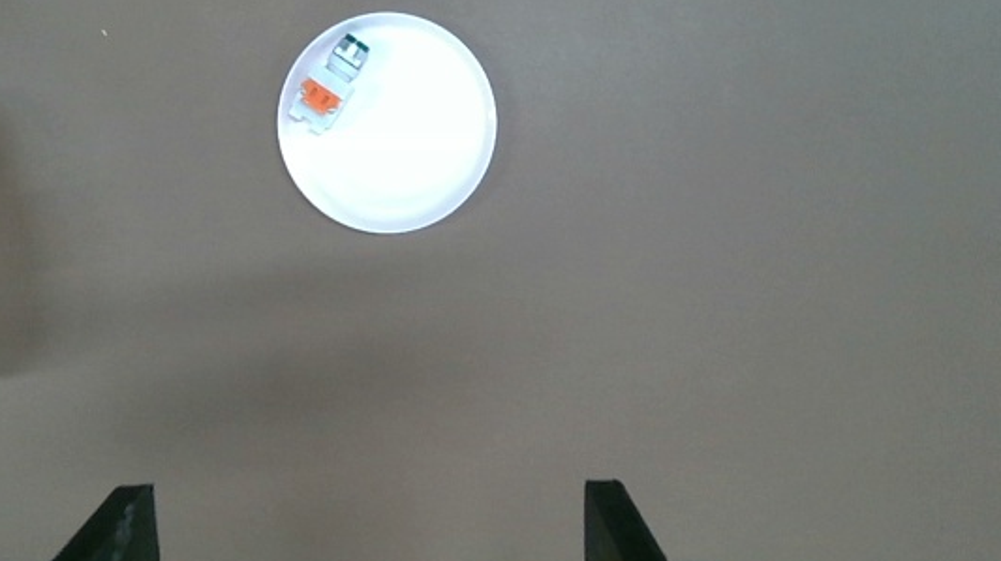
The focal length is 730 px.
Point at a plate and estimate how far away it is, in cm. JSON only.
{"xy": [404, 154], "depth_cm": 62.6}
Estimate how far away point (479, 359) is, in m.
0.65
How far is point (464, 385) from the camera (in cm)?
65.6
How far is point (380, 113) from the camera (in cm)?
62.4
